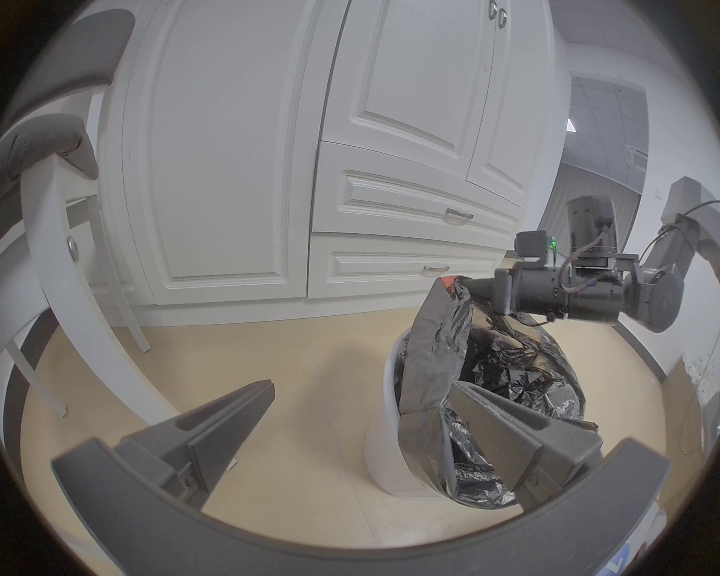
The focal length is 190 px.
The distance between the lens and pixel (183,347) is 37.1 centimetres.
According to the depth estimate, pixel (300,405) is 34.1 centimetres from the camera.
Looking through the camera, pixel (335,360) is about 45.2 centimetres away.
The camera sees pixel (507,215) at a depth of 56.7 centimetres.
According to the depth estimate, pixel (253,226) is 35.6 centimetres from the camera.
